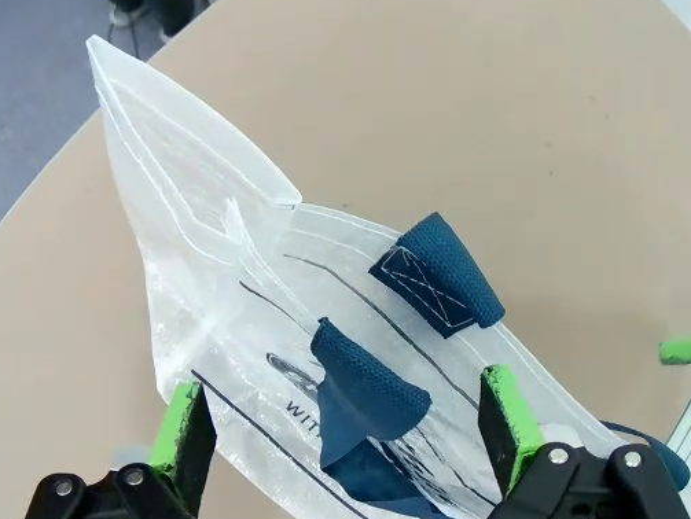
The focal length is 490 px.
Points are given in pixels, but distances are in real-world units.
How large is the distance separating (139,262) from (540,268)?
0.325m

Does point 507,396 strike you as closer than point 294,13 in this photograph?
Yes

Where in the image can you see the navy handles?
(437,273)

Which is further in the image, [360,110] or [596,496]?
[360,110]

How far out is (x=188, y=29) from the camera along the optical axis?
1.254 ft

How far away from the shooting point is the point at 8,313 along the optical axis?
0.338 meters

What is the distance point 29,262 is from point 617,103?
0.559 m

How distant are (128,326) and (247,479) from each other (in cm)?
14.8

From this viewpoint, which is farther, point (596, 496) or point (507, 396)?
point (507, 396)

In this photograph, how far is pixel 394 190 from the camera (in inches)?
15.29

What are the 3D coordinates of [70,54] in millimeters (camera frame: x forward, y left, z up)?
(1298, 864, 639)

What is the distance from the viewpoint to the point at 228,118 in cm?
37.8

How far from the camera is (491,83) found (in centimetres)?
41.4

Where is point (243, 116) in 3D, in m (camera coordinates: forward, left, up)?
(0.380, 0.082, 0.114)

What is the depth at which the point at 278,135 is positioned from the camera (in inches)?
15.02

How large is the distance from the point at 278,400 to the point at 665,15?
1.980ft

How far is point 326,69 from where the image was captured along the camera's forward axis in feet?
1.291

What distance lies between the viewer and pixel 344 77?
0.395m
